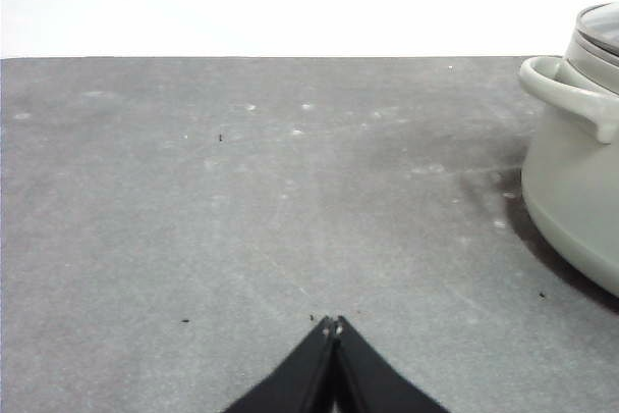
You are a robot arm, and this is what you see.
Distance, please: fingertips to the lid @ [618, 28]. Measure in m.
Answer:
approx. 0.330 m
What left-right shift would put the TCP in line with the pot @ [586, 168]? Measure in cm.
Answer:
14.3 cm right
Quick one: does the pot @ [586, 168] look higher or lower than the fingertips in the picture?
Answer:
higher
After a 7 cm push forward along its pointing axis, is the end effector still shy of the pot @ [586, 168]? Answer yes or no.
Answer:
yes
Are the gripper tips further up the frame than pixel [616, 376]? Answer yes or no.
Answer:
yes
